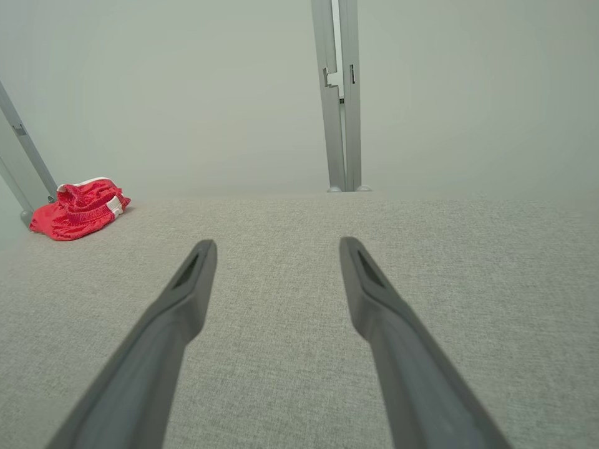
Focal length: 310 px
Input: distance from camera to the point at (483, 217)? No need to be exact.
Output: approximately 34 centimeters
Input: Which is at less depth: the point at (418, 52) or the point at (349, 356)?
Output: the point at (349, 356)
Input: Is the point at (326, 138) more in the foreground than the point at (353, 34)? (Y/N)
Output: N
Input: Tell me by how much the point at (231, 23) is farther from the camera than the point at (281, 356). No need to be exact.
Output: approximately 39 centimeters
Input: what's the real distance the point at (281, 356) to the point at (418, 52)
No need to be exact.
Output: approximately 58 centimeters
